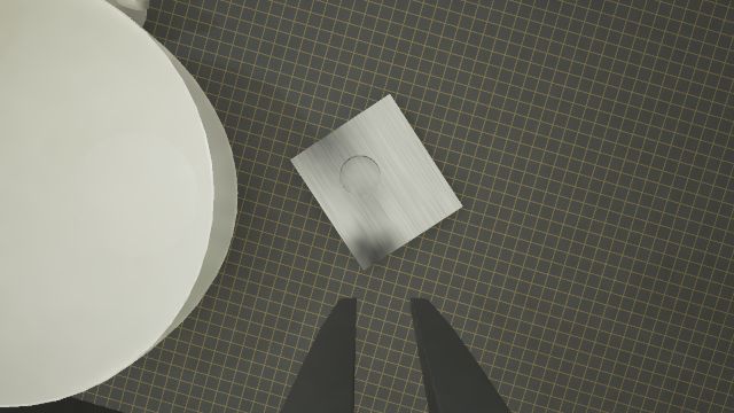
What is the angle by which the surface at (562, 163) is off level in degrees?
0
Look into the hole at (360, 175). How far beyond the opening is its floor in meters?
0.008
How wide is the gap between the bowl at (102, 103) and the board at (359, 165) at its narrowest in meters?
0.049
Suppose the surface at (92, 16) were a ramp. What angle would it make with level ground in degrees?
76
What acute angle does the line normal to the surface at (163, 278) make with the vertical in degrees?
36
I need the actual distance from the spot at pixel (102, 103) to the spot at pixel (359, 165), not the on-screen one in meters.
0.236
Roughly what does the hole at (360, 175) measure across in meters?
0.036
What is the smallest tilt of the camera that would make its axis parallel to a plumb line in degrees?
1
